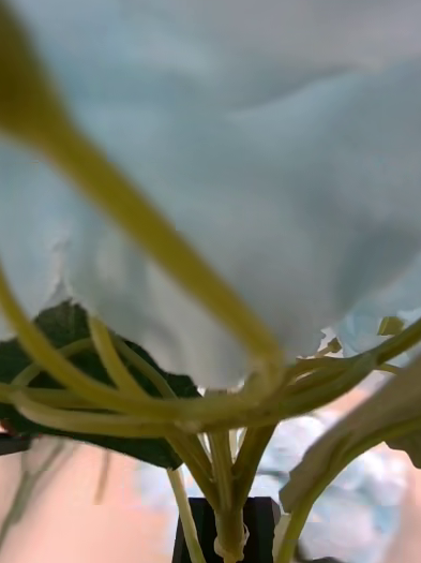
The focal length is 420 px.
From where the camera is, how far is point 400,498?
24.9cm

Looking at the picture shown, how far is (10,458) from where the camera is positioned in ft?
1.69

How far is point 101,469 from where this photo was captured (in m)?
0.41

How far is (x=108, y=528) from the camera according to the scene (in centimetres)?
37.9

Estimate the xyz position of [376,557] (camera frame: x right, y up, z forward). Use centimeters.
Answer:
(10.1, -16.8, 24.5)

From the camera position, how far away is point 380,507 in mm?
253

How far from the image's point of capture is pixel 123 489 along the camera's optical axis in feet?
1.27

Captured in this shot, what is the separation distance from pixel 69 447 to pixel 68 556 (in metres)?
0.10

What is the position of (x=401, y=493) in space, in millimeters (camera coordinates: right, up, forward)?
(118, -131, 250)

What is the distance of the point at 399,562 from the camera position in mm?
237

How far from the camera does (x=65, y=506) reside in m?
0.42

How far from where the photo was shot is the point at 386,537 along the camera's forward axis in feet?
0.81

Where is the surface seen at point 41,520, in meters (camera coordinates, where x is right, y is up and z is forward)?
(-0.181, -0.255, 0.439)
